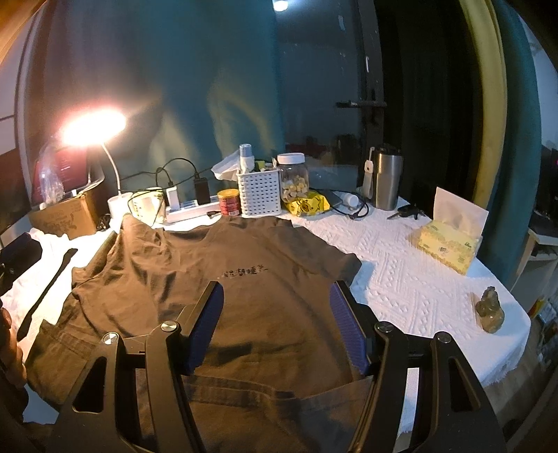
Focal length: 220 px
Question: What distance separates the surface at x=298, y=384 from the camera in cm? A rough figure will do.
Answer: 18 centimetres

Question: What is the distance between the surface at x=218, y=122 and the surface at x=215, y=399, measured point to point in cm? A rough figure will do.
Answer: 56 centimetres

Question: From this vantage point, how far off is the surface at x=218, y=122 in cm? A rough figure will do.
Answer: 49 centimetres

